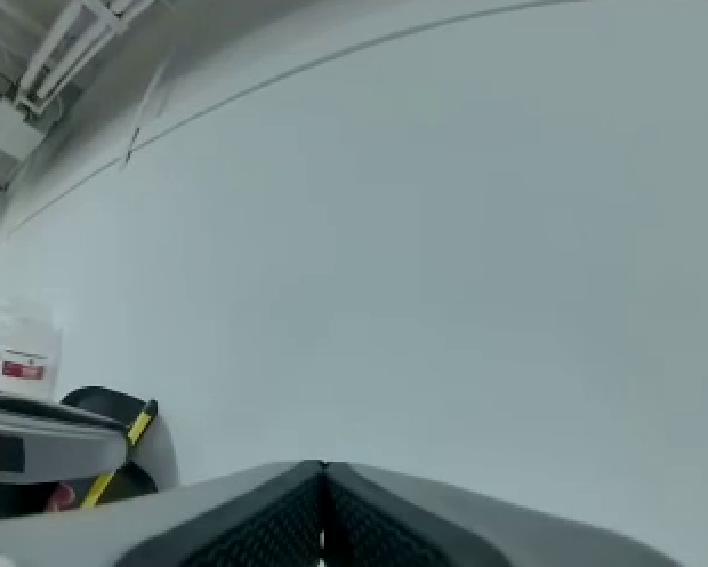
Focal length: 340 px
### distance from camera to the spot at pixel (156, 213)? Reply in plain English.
Looks like 102.7 centimeters.

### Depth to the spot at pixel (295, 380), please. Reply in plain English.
The camera is 61.6 centimeters from the spot at pixel (295, 380).

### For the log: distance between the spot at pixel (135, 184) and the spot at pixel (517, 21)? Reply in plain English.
About 135.2 centimeters apart.

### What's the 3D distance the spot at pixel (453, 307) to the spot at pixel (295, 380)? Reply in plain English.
roughly 31.0 centimeters

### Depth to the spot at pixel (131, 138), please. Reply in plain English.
Maybe 137.2 centimeters.

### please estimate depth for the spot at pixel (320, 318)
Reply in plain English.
It's roughly 63.5 centimeters from the lens.

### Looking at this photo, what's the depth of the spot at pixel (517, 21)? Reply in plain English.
Looks like 65.0 centimeters.

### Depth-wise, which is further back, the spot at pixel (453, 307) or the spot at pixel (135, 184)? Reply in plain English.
The spot at pixel (135, 184) sits farther back.

